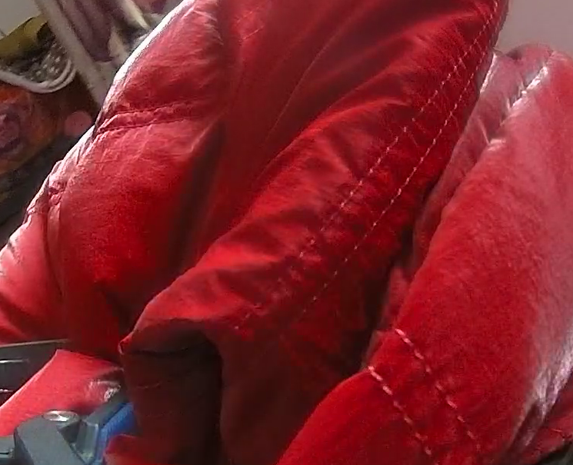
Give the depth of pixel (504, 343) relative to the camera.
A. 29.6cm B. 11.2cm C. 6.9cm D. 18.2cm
C.

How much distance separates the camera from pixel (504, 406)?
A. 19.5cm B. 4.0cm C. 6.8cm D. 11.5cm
C.

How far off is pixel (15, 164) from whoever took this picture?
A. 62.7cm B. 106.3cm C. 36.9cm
B.

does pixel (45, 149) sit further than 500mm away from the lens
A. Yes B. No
A.

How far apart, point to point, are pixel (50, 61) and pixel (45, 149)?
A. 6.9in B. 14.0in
A.

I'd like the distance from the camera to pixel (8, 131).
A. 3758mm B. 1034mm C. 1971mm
B.

